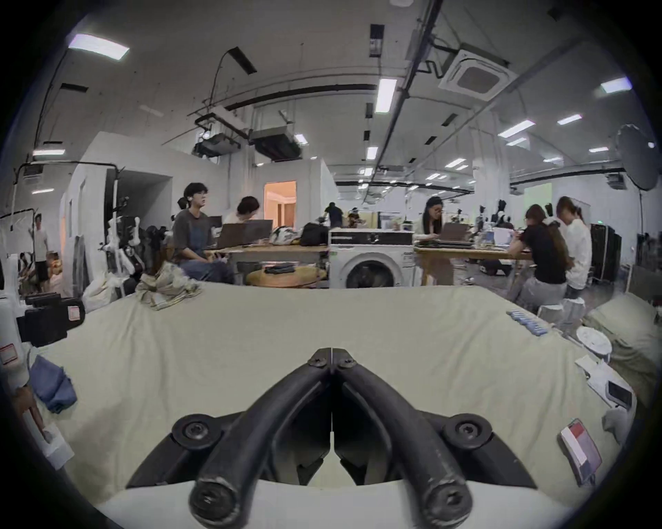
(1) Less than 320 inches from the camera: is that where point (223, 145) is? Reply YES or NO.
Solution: YES
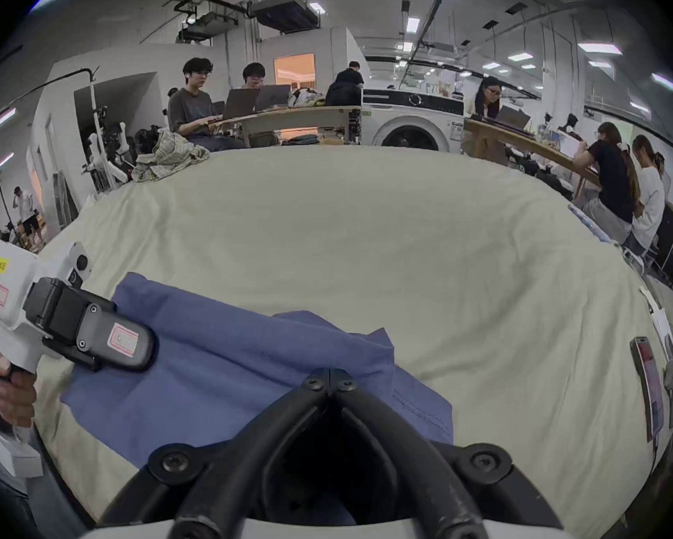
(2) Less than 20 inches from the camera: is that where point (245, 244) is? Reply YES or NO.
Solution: YES
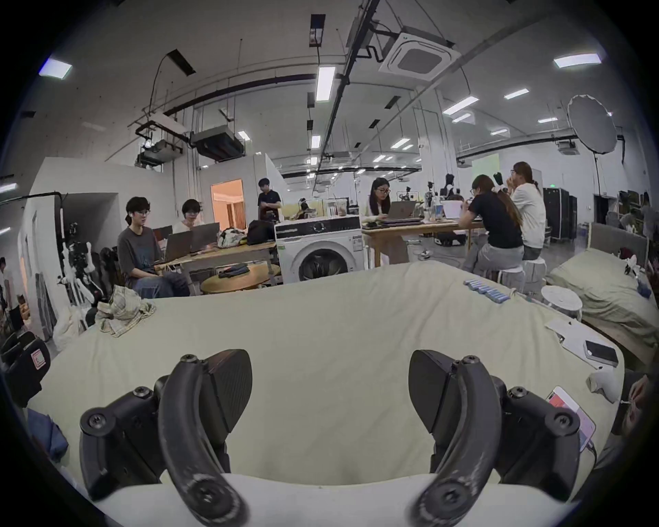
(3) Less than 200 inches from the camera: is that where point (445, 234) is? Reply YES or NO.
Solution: YES
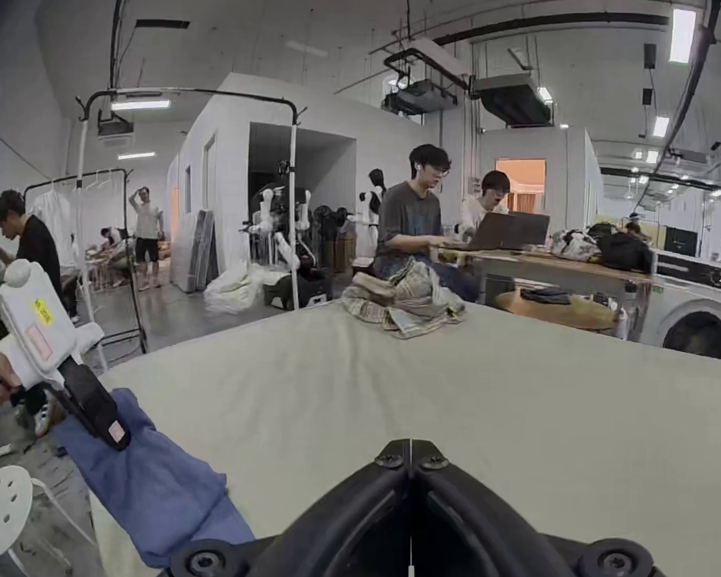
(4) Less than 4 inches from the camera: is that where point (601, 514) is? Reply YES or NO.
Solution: NO
